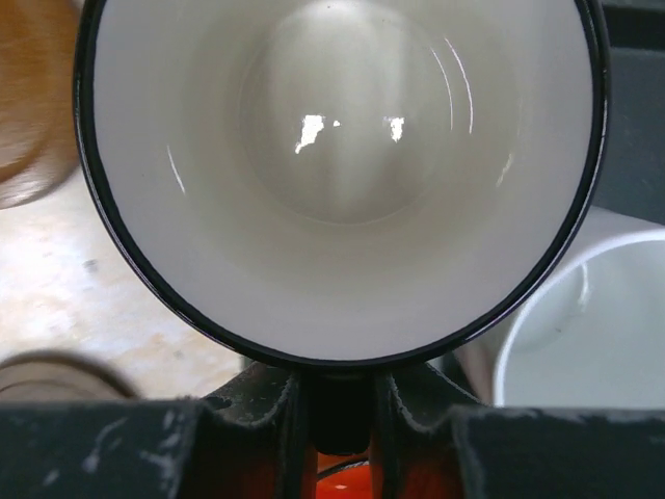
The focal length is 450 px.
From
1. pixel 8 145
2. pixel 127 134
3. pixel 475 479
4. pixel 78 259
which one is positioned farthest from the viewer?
pixel 78 259

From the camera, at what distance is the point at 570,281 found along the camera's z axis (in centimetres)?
21.0

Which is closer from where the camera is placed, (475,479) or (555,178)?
(475,479)

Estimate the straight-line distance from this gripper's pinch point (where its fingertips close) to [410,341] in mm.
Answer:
61

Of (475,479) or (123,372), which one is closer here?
(475,479)

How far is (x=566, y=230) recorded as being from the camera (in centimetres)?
8.1

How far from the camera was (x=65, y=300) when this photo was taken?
0.21 m

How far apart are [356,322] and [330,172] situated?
0.190ft

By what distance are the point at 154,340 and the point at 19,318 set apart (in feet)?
0.20

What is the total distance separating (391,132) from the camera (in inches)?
5.35

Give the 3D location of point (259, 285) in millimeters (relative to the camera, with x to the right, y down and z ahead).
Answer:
(-15, 8, 96)

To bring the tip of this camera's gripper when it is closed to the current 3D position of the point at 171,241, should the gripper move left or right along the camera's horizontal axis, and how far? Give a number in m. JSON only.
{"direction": "left", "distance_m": 0.036}

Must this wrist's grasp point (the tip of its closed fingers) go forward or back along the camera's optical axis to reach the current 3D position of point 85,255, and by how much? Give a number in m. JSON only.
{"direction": "forward", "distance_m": 0.057}

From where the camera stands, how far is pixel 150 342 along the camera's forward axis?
0.711 feet

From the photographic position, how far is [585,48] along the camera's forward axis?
0.258 feet

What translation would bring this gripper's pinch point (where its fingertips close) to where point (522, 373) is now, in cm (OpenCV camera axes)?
(8.7, 3.8, 6.2)

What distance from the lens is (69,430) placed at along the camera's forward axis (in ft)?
0.11

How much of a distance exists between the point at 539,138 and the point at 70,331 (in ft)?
0.71

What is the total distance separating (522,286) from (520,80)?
0.04 m

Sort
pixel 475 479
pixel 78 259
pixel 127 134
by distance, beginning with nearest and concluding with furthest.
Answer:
pixel 475 479 → pixel 127 134 → pixel 78 259

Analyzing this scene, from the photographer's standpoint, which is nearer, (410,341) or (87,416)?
(87,416)

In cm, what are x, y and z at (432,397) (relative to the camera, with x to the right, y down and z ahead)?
(1.7, 2.5, 7.6)

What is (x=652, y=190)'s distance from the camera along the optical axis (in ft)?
0.67

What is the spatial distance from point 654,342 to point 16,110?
0.27 metres

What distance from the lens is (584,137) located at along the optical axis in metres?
0.08

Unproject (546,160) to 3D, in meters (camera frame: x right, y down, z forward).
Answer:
(0.043, -0.018, 0.087)

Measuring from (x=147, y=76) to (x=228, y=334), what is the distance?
50 mm
